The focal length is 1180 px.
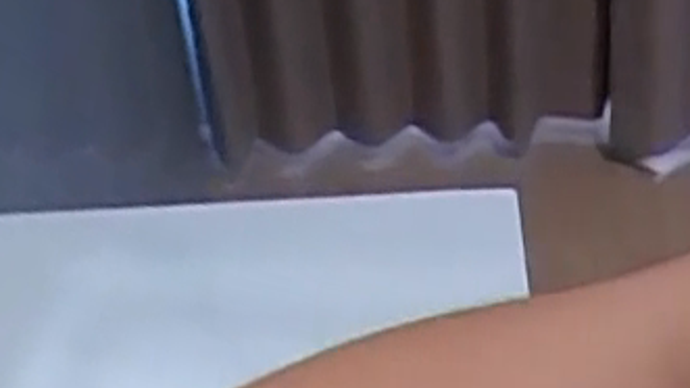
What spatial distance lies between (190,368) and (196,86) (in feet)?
6.03

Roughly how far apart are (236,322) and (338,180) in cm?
180.4

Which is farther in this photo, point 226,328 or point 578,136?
point 578,136

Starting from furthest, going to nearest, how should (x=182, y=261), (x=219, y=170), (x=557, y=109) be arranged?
(x=219, y=170) → (x=557, y=109) → (x=182, y=261)

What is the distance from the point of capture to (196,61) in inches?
86.26

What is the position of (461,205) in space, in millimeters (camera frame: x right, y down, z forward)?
(51, 5, 514)

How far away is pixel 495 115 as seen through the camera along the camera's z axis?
2210 mm

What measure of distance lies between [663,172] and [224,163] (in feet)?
2.94

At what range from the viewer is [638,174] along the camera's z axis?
2.12 m

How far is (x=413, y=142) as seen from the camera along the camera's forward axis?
2178mm

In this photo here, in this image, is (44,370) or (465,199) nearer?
(44,370)

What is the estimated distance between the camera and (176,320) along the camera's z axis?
467 millimetres

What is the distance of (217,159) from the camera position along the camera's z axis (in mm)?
2454

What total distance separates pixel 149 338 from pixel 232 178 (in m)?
2.07

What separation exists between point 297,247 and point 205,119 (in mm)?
1869

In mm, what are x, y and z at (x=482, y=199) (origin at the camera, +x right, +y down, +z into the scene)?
(60, 2, 514)

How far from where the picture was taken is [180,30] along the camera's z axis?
2121 millimetres

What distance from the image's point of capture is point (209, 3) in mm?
2045

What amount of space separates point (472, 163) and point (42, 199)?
0.95 m

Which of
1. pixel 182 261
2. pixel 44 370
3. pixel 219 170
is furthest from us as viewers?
pixel 219 170

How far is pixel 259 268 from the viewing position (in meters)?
0.50

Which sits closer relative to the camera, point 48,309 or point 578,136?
point 48,309

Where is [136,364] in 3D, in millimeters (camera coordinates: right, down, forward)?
(-80, 65, 450)
